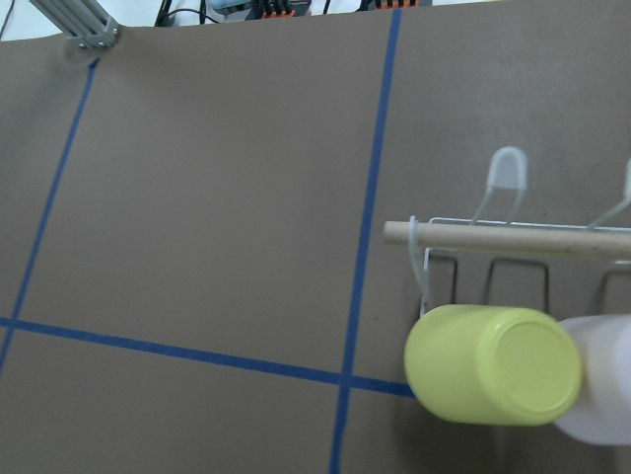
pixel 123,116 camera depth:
57.1 cm
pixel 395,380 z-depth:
38.7 cm
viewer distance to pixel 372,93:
48.1 cm
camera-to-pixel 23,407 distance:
48.1 cm
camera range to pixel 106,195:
53.9 cm
